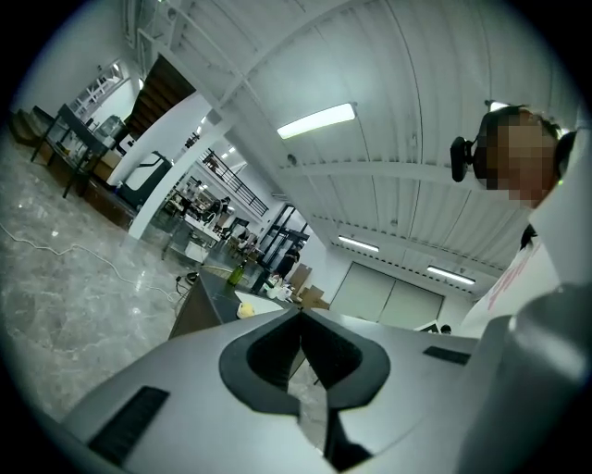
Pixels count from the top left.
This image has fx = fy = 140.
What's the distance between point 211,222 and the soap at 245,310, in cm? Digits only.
259.5
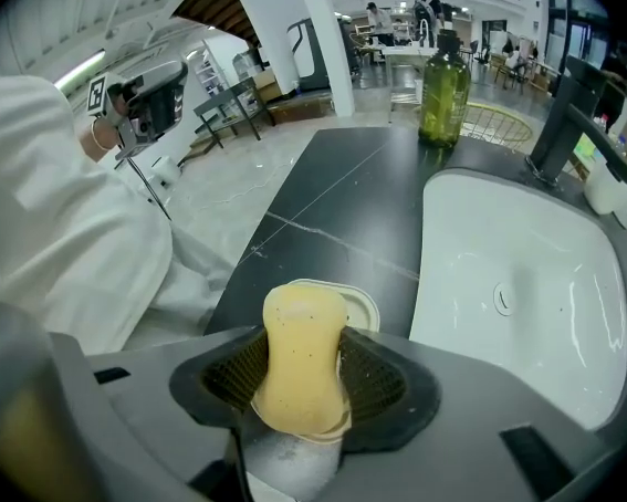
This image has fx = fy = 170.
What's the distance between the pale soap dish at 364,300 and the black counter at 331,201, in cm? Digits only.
11.5
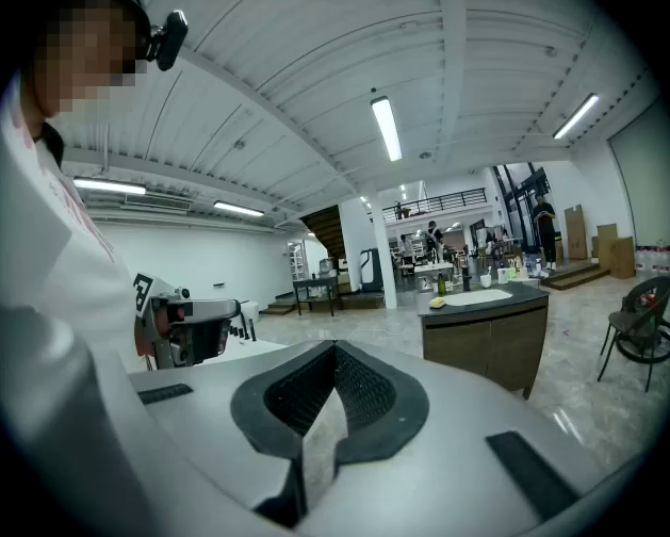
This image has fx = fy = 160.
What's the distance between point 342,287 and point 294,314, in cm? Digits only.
141.4
